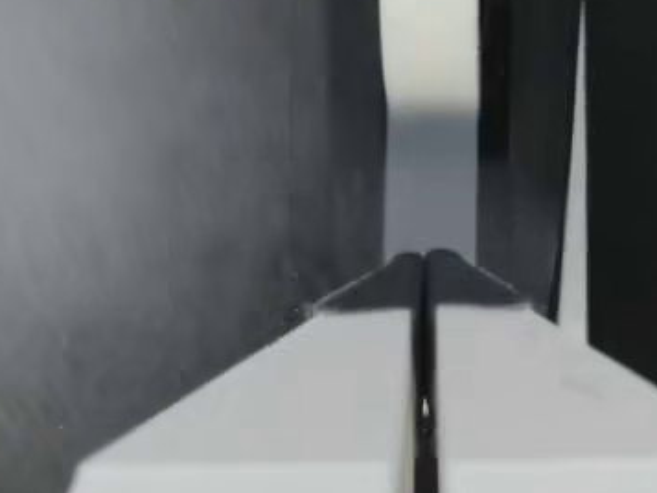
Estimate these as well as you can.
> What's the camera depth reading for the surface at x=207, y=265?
11.7 inches
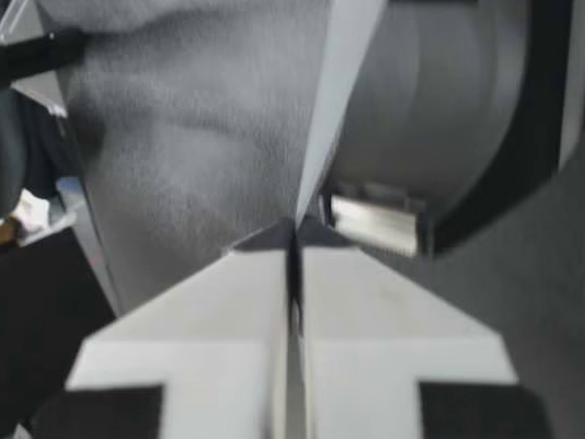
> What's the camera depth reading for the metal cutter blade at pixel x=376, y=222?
6.3 inches
